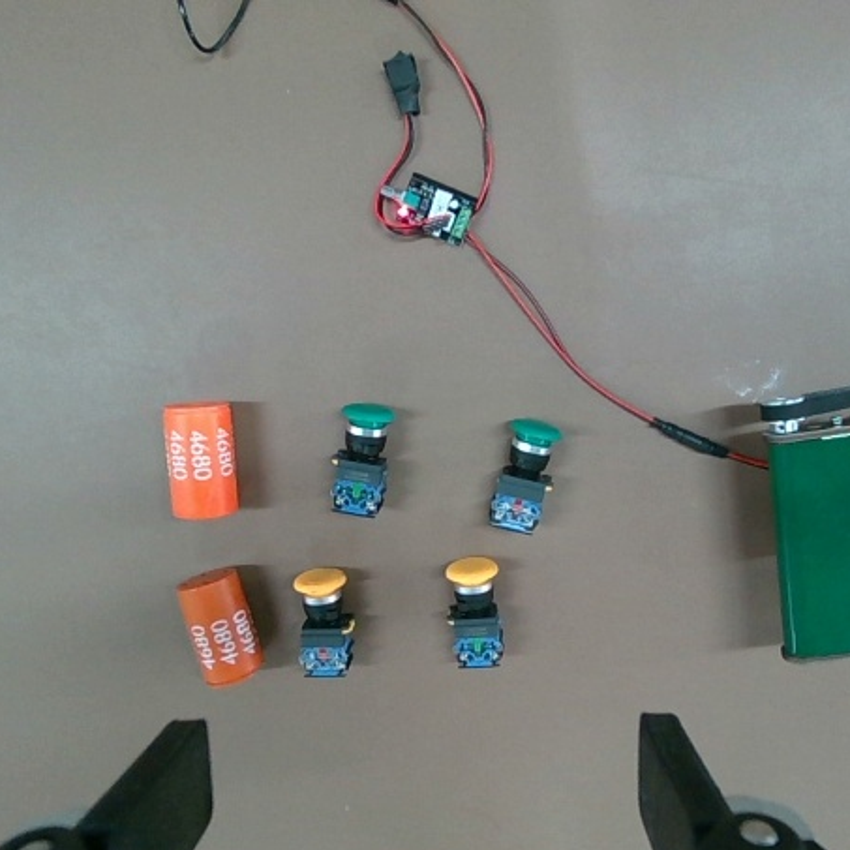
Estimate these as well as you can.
As seen in the photo, from the gripper the green-capped button located at (533, 432) is off to the right.
If the robot picked up the yellow-capped button located at (471, 571), it would carry it to the orange cylinder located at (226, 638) by moving it to the left in the frame.
Vertical direction in the photo, the green-capped button located at (533, 432) to the orange cylinder: down.
The vertical direction in the picture that takes the yellow-capped button located at (471, 571) to the green-capped button located at (533, 432) is up.
